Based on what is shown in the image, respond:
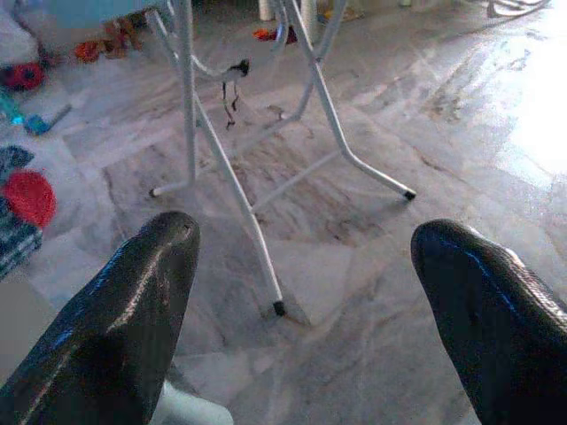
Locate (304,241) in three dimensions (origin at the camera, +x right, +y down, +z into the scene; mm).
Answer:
(46, 74, 923)

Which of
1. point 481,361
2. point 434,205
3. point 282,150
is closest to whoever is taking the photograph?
point 481,361

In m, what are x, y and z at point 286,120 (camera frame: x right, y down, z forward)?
(0.001, -0.309, 1.216)

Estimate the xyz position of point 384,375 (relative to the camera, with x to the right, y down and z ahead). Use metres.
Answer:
(0.194, 0.321, 0.703)

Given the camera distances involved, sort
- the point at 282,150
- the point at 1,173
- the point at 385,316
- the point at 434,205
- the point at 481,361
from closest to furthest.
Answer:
the point at 481,361 → the point at 1,173 → the point at 385,316 → the point at 434,205 → the point at 282,150

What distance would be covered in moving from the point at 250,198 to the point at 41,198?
28.99 inches

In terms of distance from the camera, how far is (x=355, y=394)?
2.261 ft

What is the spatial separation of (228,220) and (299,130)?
42.9 cm

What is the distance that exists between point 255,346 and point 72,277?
0.526 meters

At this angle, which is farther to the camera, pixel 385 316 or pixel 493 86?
pixel 493 86

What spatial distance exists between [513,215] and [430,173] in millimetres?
239

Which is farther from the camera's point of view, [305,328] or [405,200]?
[405,200]

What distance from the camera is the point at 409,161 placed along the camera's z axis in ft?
3.520

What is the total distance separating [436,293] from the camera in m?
0.089

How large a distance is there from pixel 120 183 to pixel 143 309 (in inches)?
47.38

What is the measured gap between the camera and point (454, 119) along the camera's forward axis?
1.187 meters

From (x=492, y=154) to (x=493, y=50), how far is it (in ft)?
2.269

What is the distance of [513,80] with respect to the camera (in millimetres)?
1315

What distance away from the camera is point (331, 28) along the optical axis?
78.7cm

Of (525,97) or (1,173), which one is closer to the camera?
(1,173)

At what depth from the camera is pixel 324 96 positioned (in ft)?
2.910

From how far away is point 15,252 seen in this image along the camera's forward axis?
0.263 meters

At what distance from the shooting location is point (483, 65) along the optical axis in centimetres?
140.6
